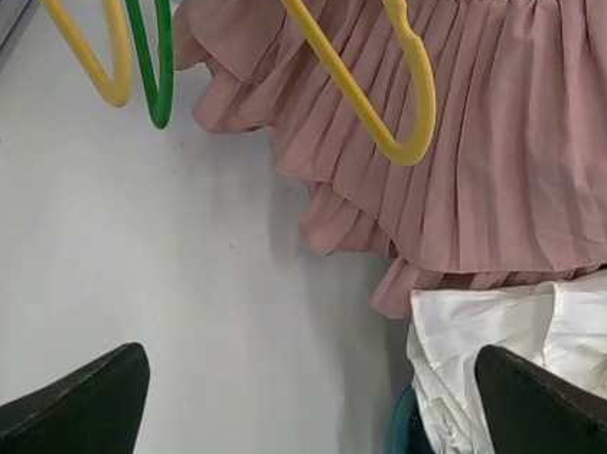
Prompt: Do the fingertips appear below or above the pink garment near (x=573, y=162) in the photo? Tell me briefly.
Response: The fingertips appear below the pink garment near (x=573, y=162) in the photo.

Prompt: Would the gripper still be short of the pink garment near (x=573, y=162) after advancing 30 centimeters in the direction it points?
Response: no

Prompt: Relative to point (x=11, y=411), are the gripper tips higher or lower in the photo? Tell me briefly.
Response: The gripper tips are higher in the photo.

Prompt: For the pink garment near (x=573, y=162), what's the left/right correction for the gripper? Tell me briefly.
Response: Best guess: 14.4 centimeters right.

